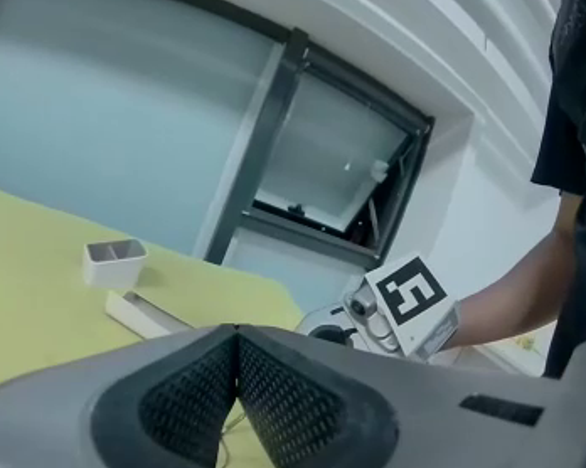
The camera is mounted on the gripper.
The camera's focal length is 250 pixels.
**What's the z-distance of pixel <228, 243> from the camera? Measure in meters. Reply in plain English.**
About 1.141 m.

**Distance from camera: which is greater, pixel <421, 100> or pixel <71, 36>? Reply in plain English.**
Pixel <421, 100> is farther.

**Along the viewing direction, how far away is pixel <245, 174>? Measure in meters. Reply in plain English.**
It's 1.078 m away.

**distance camera pixel <201, 110>
Measure in meters. Reply in plain English.**
Close to 1.011 m.

**dist pixel <421, 100> to pixel <172, 115>? Measure in meters. Reply in plain English.**
Straight line: 1.293 m.

**Is pixel <250, 135> nearer than 0.63 m to the camera or not?**
no

